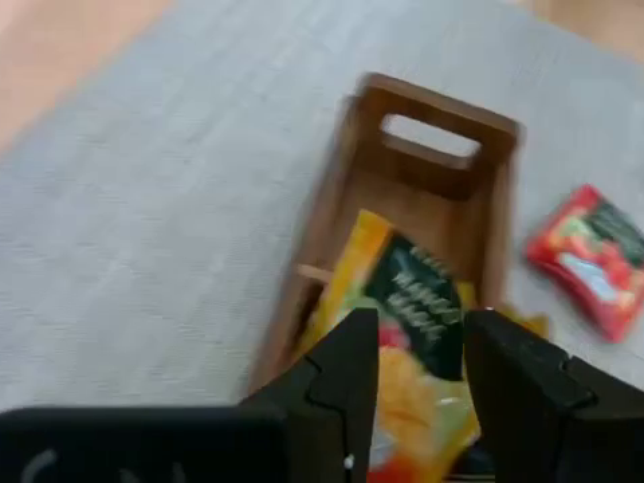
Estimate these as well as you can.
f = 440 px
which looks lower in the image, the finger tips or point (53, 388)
point (53, 388)

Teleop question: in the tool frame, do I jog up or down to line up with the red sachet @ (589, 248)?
down

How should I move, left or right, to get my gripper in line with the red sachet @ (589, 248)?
right

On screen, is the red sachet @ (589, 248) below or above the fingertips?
above

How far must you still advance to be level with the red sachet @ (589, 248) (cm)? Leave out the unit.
12.4

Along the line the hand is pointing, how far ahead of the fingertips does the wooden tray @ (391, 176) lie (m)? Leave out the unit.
0.115

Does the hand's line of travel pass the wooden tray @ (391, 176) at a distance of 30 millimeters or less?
yes

